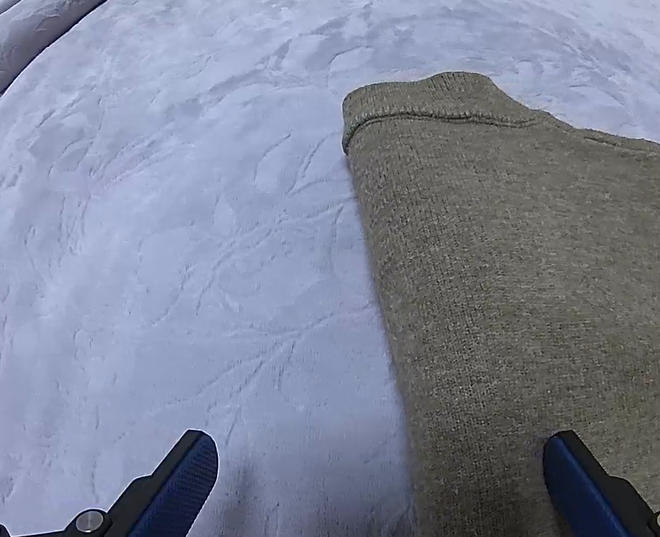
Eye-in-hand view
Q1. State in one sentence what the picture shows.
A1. The picture shows a brownish knitted garment lying on a soft, light purple textured cover, with two gripper fingers at the bottom edge.

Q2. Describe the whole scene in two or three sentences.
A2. An olive-brown knitted garment lies on the right side of a pale lavender, plush-looking fabric with an embossed pattern. Two dark gripper fingers with blue pads reach in from the bottom of the view.

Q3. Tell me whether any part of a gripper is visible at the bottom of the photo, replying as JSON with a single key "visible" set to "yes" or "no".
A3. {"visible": "yes"}

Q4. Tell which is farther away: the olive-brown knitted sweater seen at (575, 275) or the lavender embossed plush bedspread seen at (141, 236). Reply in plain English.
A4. Between the lavender embossed plush bedspread seen at (141, 236) and the olive-brown knitted sweater seen at (575, 275), the one that lies farther from the camera is the lavender embossed plush bedspread.

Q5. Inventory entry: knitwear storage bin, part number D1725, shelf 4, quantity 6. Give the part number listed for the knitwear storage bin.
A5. The part number is D1725.

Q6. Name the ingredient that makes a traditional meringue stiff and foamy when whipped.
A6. Egg whites

